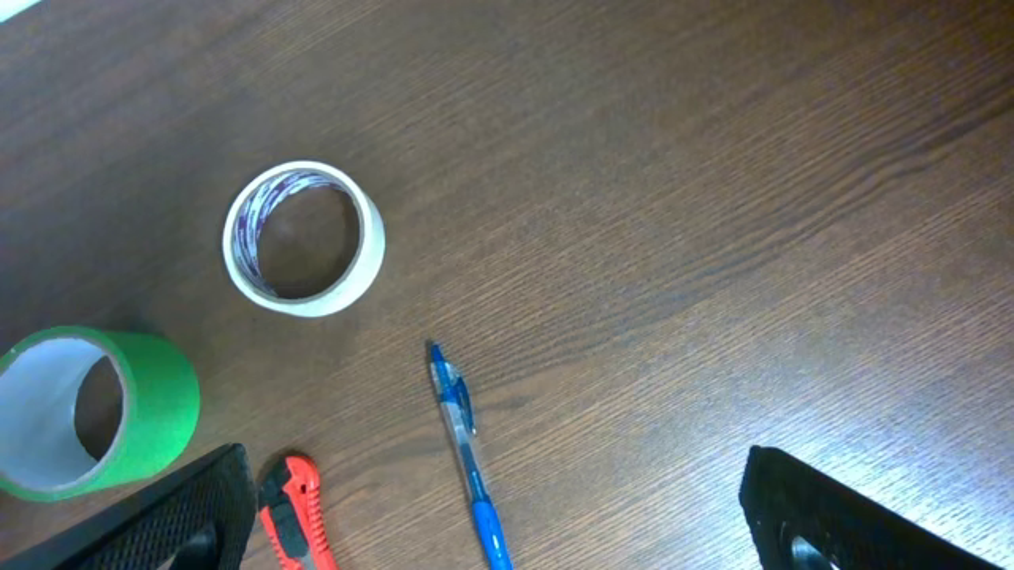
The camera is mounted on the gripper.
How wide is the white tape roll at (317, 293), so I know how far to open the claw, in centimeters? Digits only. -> 9.0
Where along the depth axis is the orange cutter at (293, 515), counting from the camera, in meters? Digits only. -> 0.282
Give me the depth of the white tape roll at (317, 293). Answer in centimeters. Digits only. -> 28.9
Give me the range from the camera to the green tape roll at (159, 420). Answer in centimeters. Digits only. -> 27.6
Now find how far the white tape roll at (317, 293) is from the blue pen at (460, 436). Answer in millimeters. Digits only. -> 113
